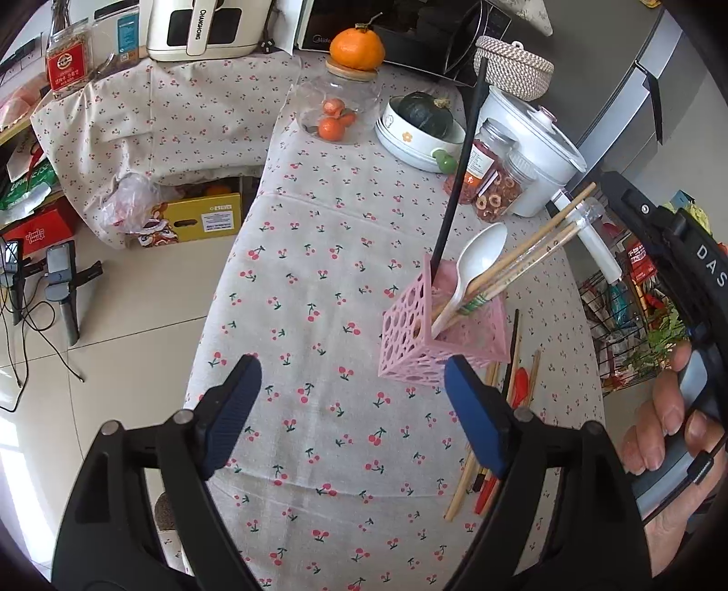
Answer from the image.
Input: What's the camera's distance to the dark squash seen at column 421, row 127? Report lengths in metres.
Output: 0.386 metres
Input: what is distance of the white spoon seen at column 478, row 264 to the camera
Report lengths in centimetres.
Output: 19.5 centimetres
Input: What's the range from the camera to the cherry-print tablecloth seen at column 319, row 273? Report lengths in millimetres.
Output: 288 millimetres
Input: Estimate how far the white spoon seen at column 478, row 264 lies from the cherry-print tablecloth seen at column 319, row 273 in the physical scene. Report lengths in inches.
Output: 6.3 inches
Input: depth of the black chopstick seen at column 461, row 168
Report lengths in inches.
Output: 5.7 inches
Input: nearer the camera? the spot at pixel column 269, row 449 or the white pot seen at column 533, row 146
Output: the spot at pixel column 269, row 449
